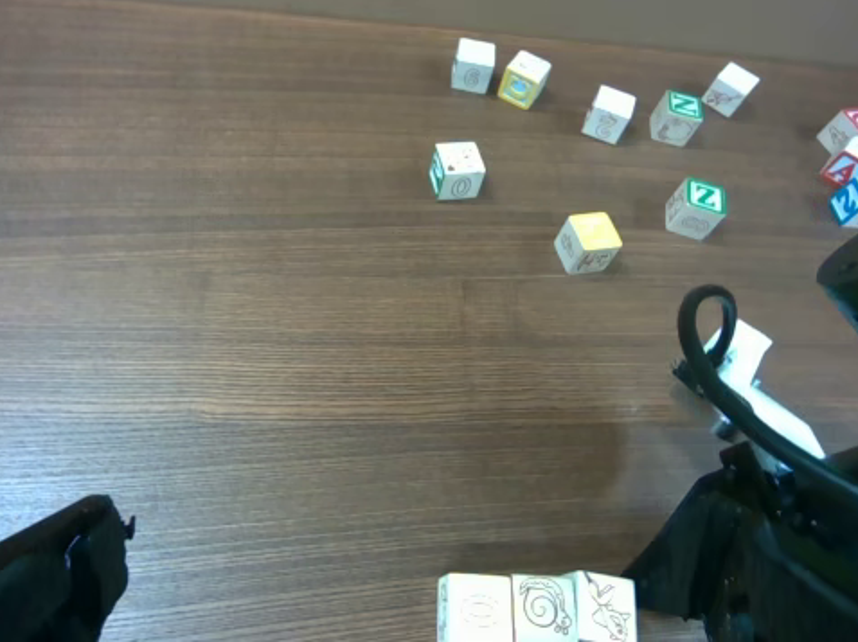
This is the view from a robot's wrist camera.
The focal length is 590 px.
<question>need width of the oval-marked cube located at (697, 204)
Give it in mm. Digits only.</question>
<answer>42</answer>
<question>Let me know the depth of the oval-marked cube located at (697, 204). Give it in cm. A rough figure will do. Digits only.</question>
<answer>42</answer>
